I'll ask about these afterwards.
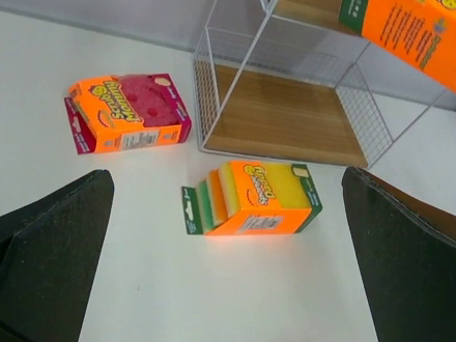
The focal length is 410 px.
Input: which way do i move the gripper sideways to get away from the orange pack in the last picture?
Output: Right.
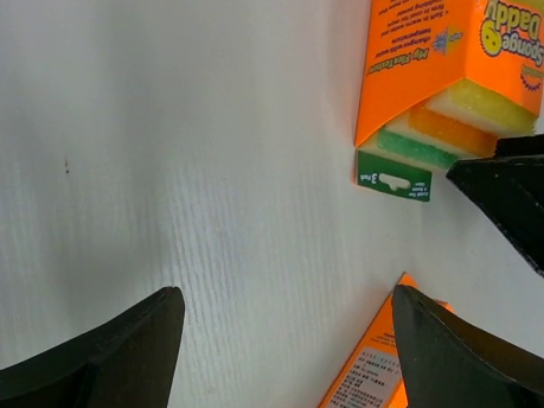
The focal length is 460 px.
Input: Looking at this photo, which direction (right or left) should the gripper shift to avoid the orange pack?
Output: Left.
